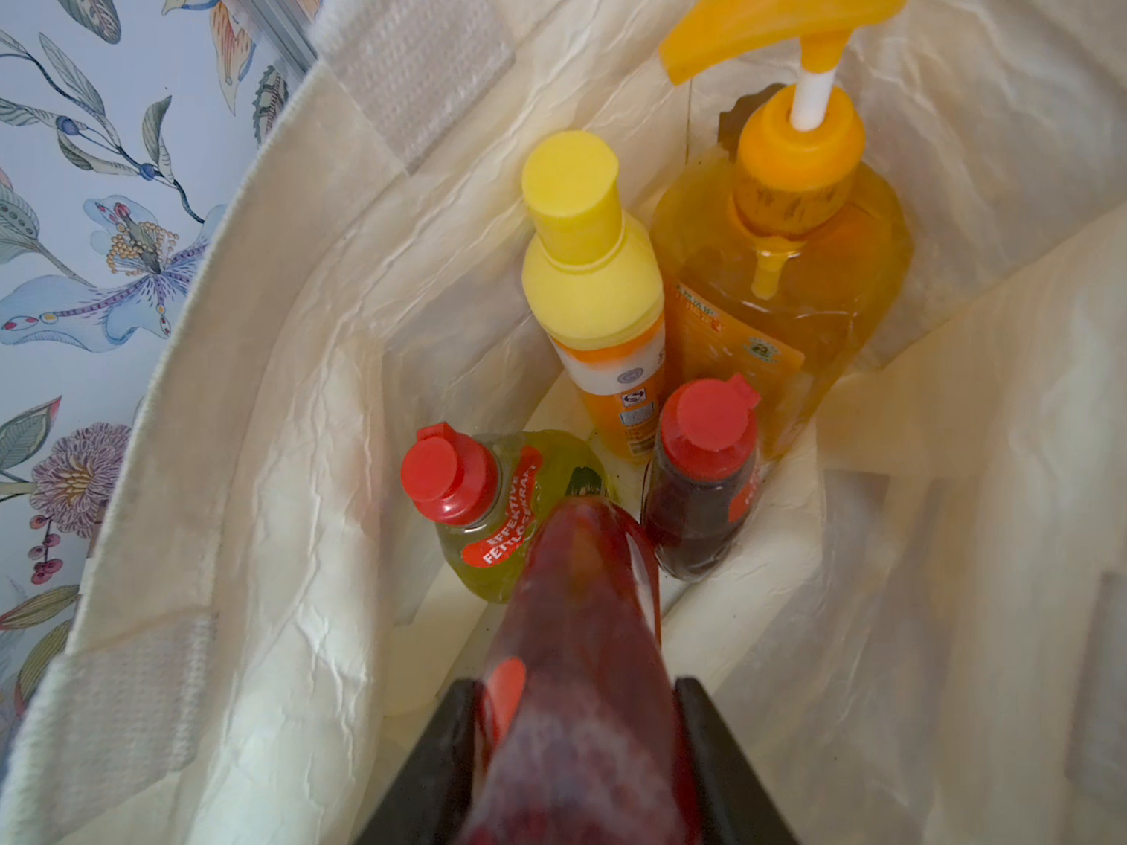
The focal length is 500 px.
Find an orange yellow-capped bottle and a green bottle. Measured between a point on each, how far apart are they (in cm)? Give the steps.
Orange yellow-capped bottle: at (590, 265), depth ≈ 15.8 cm
Green bottle: at (491, 485), depth ≈ 17.0 cm
Gap across the image ≈ 7.4 cm
Depth gap = 17.0 - 15.8 = 1.2 cm
Straight-line distance = √(gap across the image² + depth gap²) = √(7.4² + 1.2²) = 7.5 cm
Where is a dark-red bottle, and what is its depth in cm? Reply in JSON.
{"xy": [704, 478], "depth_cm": 16.3}
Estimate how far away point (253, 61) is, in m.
0.489
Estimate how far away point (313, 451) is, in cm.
15.4
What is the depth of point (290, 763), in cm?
14.8
